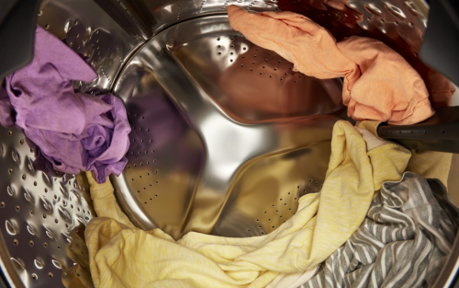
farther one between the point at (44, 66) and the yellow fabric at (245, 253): the yellow fabric at (245, 253)
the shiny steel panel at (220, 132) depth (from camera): 1039 mm
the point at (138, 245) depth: 919 mm
